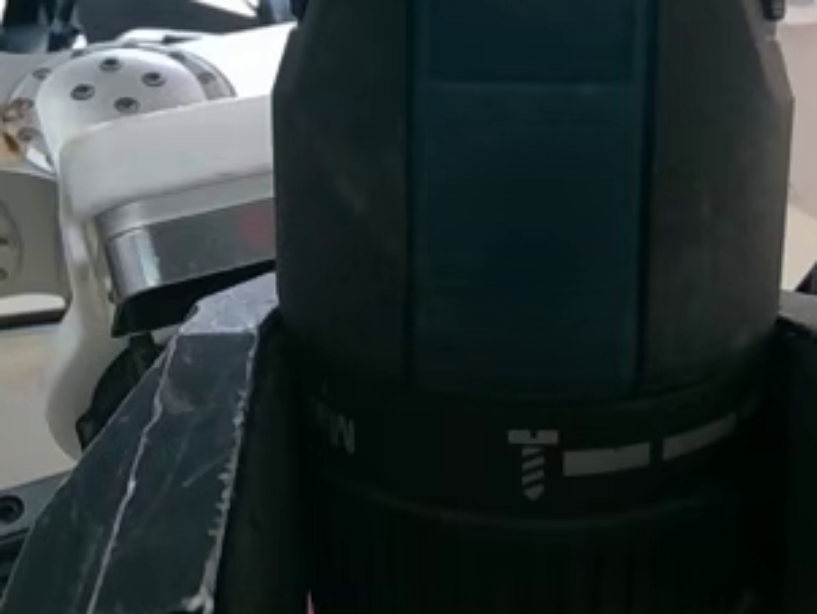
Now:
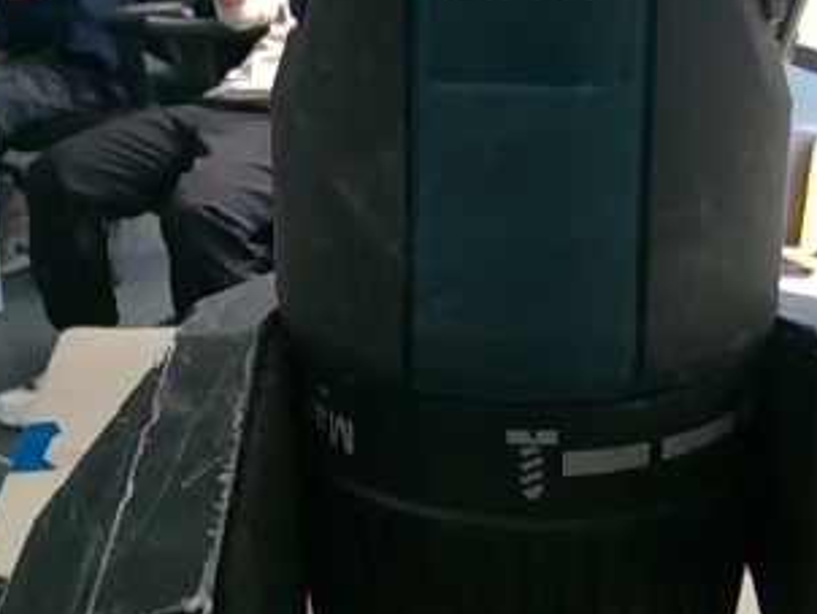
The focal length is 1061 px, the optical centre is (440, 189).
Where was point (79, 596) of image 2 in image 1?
on the gripper
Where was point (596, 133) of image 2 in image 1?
moved
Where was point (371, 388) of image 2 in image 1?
on the gripper
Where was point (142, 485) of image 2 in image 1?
on the gripper
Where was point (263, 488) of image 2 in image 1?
on the gripper
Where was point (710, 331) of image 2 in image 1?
on the gripper
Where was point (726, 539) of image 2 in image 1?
on the gripper
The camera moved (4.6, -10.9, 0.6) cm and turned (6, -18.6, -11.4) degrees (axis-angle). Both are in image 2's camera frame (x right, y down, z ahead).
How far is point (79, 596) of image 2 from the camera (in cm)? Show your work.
Match in image 1: it moves with the camera, so can't triangulate
Depth by eye ≈ 5.9 cm
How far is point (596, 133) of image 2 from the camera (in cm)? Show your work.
Match in image 1: it moved, so can't triangulate
Depth by eye ≈ 6.7 cm
